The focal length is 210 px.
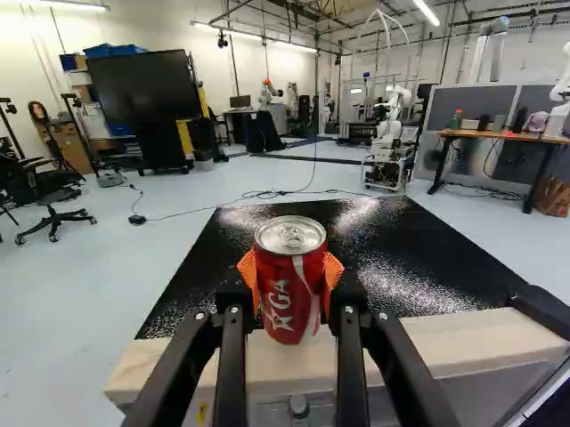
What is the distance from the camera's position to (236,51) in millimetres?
5918

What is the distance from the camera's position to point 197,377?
11.0 cm

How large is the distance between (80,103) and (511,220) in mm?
5646

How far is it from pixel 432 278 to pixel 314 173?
3.505m

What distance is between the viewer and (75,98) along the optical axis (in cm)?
283.9

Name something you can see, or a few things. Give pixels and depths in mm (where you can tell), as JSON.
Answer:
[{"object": "large screen", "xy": [145, 86], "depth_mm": 2973}, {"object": "office chair", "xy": [46, 197]}]

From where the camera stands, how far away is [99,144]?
436.1 cm

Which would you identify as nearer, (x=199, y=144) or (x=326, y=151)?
(x=199, y=144)

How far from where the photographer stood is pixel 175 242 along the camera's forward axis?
1.867m

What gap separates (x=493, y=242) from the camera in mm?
1698

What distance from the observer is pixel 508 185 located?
2.525 metres

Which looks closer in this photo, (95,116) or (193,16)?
(95,116)

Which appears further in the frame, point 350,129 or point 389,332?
point 350,129

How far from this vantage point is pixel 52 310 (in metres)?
1.223

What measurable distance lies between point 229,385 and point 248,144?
5995 mm

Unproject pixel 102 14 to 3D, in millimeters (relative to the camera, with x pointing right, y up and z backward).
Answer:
(-3903, 4265, -4058)

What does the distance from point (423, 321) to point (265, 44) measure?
26.373ft

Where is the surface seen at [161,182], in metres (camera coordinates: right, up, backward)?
(-2.235, 0.687, -3.561)
